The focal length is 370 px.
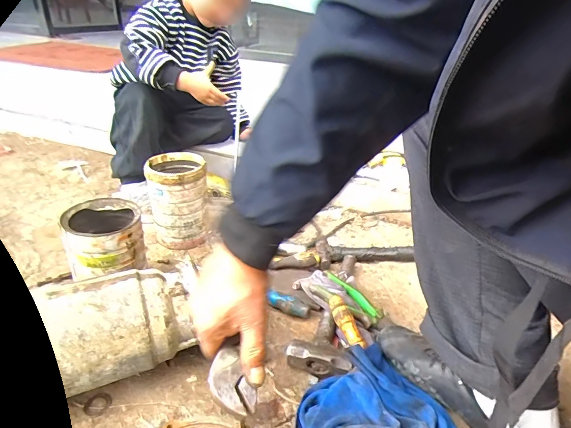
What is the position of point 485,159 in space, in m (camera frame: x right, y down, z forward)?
(0.132, -0.036, 0.244)

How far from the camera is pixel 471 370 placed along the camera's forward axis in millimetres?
447

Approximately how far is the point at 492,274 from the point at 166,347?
0.438 m

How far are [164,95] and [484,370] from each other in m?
0.971

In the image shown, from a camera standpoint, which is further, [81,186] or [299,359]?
[81,186]

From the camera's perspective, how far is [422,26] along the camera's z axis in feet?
0.835

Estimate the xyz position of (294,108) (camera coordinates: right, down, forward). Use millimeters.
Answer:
(8, -92, 318)

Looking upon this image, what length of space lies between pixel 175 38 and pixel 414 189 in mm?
846

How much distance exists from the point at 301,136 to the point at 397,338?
414 millimetres

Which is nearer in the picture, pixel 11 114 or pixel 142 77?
pixel 142 77

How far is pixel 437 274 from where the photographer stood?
512 mm

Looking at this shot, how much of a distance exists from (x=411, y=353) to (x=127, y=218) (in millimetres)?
571

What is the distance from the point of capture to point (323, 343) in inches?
23.04

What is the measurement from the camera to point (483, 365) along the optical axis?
0.433 meters

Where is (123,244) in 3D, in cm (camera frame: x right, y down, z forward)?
(-27.6, 5.3, 62.9)

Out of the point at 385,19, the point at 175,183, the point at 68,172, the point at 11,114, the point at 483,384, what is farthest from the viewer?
the point at 11,114

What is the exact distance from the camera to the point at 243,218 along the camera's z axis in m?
0.352

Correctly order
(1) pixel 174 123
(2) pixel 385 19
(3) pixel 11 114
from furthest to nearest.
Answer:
(3) pixel 11 114, (1) pixel 174 123, (2) pixel 385 19

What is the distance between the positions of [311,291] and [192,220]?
0.329m

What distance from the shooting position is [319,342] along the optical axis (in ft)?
1.928

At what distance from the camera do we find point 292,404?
1.766ft

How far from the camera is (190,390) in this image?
0.556 m

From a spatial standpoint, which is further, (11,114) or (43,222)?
(11,114)
